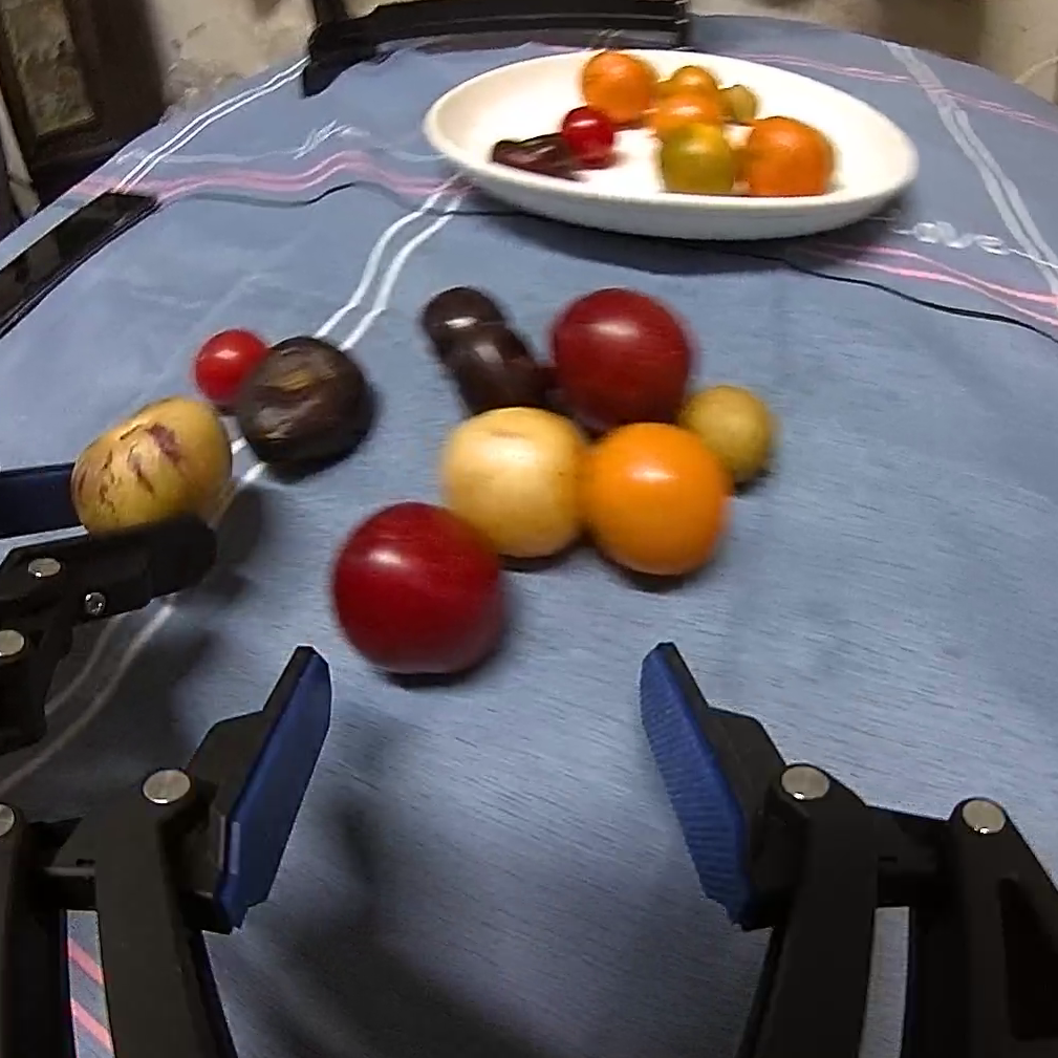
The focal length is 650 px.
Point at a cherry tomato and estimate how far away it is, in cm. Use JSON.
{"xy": [588, 129], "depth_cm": 27.7}
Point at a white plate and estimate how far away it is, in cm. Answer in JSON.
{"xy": [518, 101], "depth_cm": 34.5}
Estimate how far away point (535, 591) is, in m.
0.16
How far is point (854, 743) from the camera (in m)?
0.12
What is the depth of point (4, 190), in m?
1.38
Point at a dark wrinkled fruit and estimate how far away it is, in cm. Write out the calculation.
Location: (302, 409)
Opposite edges: (259, 459), (348, 357)
Size in the image = √((348 − 259)² + (459 − 357)²) = 135 px
Real size ≈ 4.2 cm
Distance from the camera = focal length × real size ÷ size in the image = 650 × 4.2 ÷ 135 = 20.2 cm
